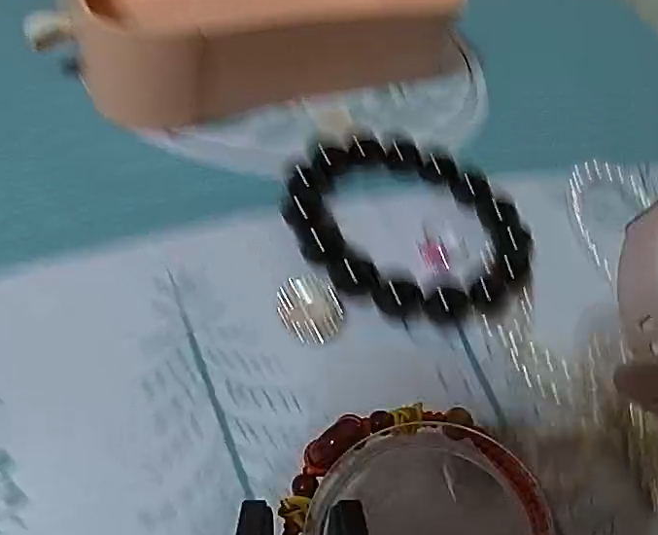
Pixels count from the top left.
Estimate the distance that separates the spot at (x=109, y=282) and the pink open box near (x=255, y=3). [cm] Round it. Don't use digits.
Twenty centimetres.
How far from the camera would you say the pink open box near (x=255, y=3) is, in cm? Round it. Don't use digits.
Thirty-one centimetres.
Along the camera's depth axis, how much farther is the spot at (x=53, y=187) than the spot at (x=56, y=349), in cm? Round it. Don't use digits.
Four centimetres.
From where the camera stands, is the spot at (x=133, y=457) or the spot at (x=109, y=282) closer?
The spot at (x=133, y=457).
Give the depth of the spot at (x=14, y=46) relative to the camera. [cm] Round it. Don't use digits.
Twenty-six centimetres.
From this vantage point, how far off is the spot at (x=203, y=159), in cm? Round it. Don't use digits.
Twenty-three centimetres.
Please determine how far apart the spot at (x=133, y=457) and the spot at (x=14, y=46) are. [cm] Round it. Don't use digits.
Twenty-three centimetres.
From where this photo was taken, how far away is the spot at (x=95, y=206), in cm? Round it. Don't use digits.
Twenty-one centimetres.
